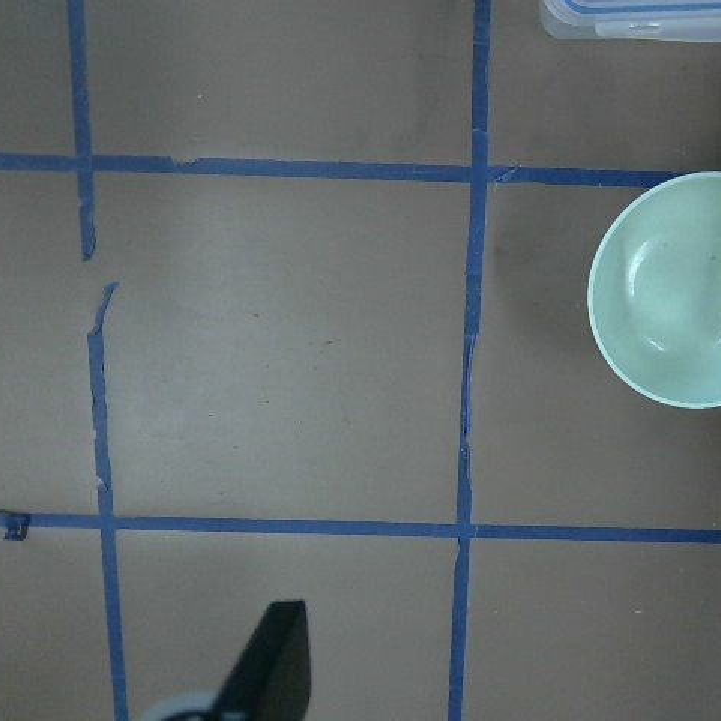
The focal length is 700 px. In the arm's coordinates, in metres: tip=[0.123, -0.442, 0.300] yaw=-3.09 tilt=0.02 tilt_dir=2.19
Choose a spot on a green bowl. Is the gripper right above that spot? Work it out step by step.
Green bowl: pixel (706, 278)
Spot straight below the gripper: (477, 386)
Error right in the picture ≈ 0.150 m
Error up in the picture ≈ 0.068 m
Picture right, in the arm's axes = (cos(yaw), sin(yaw)) = (cos(-3.09), sin(-3.09)) = (-0.999, -0.052)
Picture up, in the arm's axes = (-sin(yaw), cos(yaw)) = (0.052, -0.999)
Move = error right × picture right + error up × picture up = 0.150 × (-0.999, -0.052) + 0.068 × (0.052, -0.999) = (-0.146, -0.076) m
New position = tip + move = (0.123, -0.442) + (-0.146, -0.076) = (-0.023, -0.518) m
Distance to move = √((-0.146)² + (-0.076)²) = 0.165 m
Lined up (within 0.02 m)? 0.165 ≥ 0.02, so no
